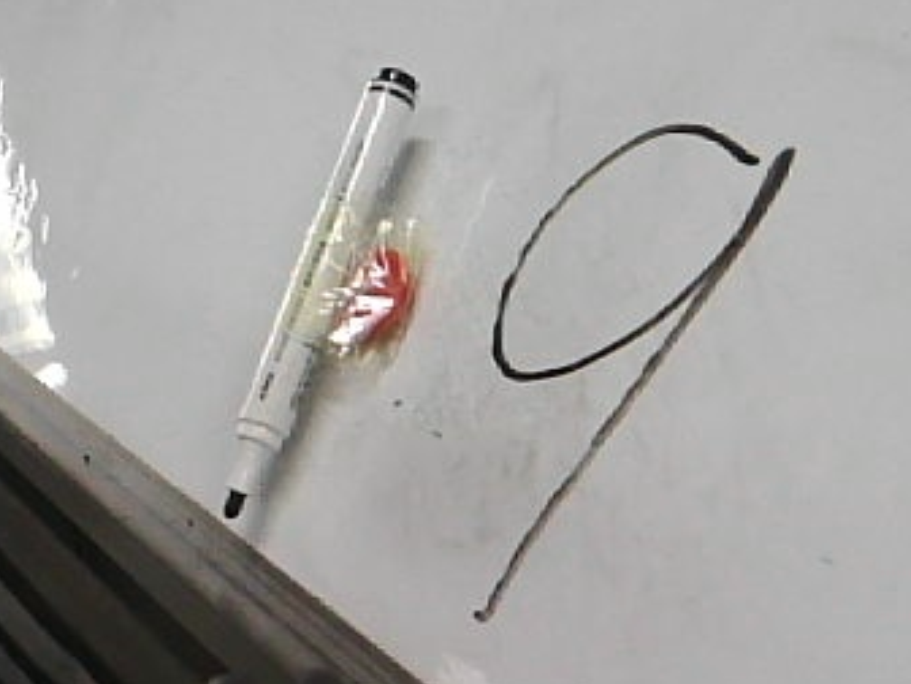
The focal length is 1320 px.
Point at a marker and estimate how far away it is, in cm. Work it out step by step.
Position in the image: (386, 107)
Edge pixels: (229, 518), (398, 71)
Apparent span = √((398 - 229)² + (518 - 71)²) = 478 px
Real span ≈ 13.6 cm
Depth = focal length · real span / apparent span = 1320 · 13.6 / 478 = 37.6 cm
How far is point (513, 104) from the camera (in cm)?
37.9
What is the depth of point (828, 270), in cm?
29.1
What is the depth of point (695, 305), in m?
0.31
